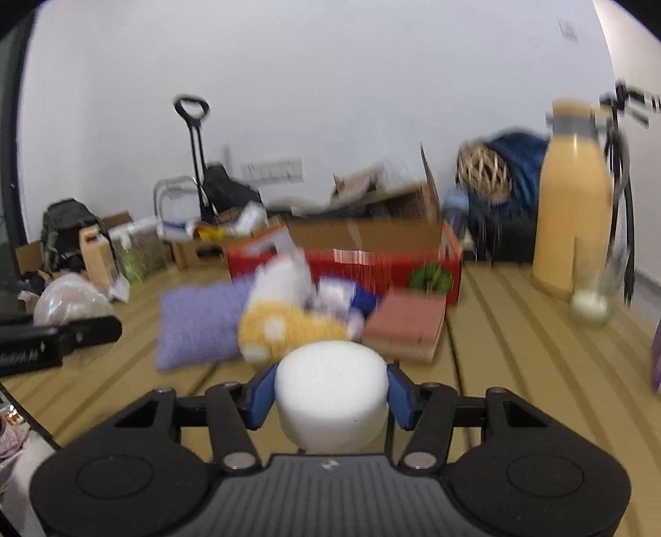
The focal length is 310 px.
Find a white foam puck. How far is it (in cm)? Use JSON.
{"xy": [332, 392], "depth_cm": 11.0}
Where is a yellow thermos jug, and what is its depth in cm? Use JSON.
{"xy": [574, 198], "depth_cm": 32.6}
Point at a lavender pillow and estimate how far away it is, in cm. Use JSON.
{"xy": [198, 326], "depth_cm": 28.9}
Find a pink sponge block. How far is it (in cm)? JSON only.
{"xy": [407, 330], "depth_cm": 27.7}
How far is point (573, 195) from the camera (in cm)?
32.5
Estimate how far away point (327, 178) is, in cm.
109.1
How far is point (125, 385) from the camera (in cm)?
26.3
